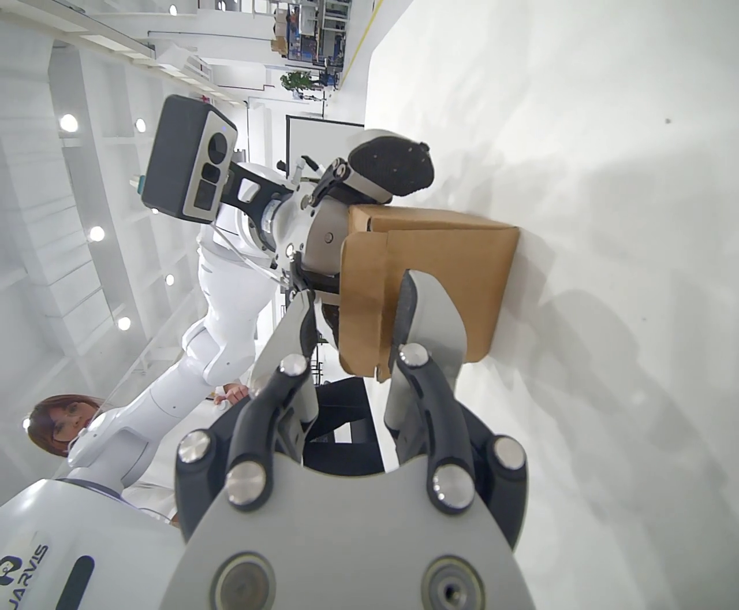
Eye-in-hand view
The spot at x=465, y=456 has a depth from the camera of 60 millimetres.
Of the spot at x=300, y=396 and the spot at x=228, y=138, the camera is farther from the spot at x=228, y=138.
The depth of the spot at x=527, y=236 is 131 millimetres.
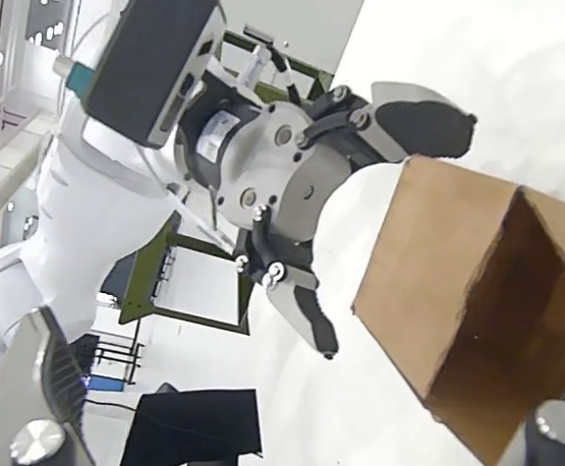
The spot at x=523, y=126 has a depth from the camera of 264 millimetres.
Of the spot at x=460, y=299 and the spot at x=49, y=96, the camera is farther from the spot at x=49, y=96.
The depth of the spot at x=476, y=19 is 337 millimetres.
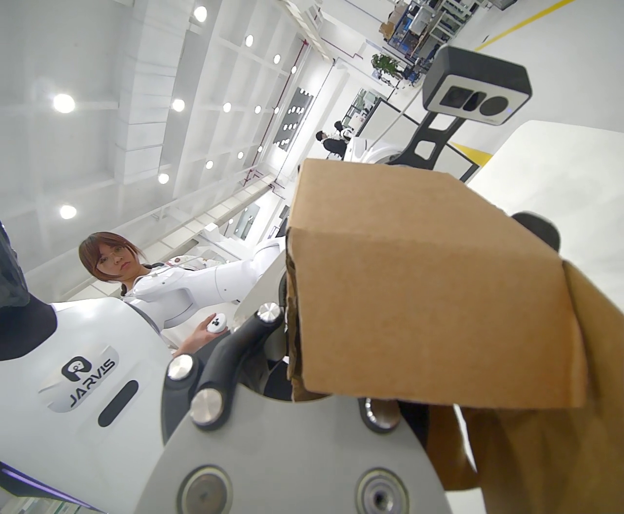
The spot at x=92, y=78 has a depth from the camera of 2962 millimetres.
Of the spot at x=196, y=360 and the spot at x=151, y=11, the camera is farther from the spot at x=151, y=11.
The depth of the spot at x=235, y=116 is 5591 millimetres.
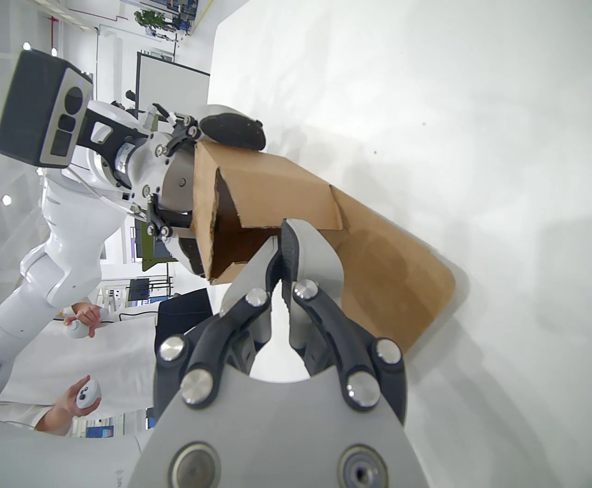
The spot at x=185, y=15 has a depth from the camera of 3222 millimetres.
Of the spot at x=380, y=208 and the spot at x=125, y=254, the camera is farther from the spot at x=125, y=254.
The depth of the spot at x=501, y=89 is 71 millimetres.
